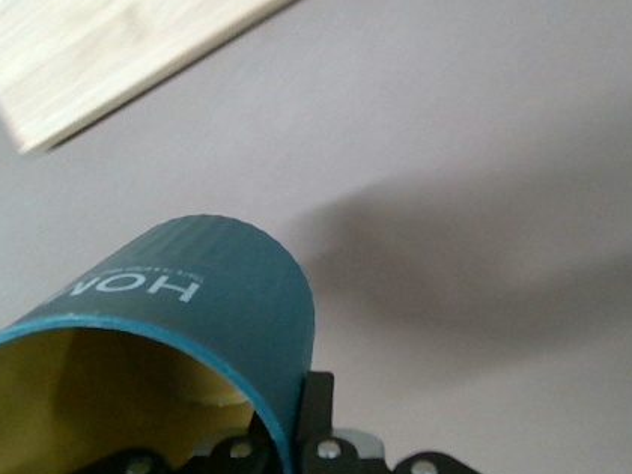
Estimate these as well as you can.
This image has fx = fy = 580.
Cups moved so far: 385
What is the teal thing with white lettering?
It's a cup or mug with a yellow inside.
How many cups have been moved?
385 cups
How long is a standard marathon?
About 42.2 kilometres
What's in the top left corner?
A pale wooden board
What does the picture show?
A black gripper holds a teal cup with a yellow inside above a plain grey surface, with a pale wooden board in the corner.
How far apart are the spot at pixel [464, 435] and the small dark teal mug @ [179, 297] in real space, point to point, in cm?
22.6 cm
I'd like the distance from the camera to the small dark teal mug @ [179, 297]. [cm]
13.5 cm
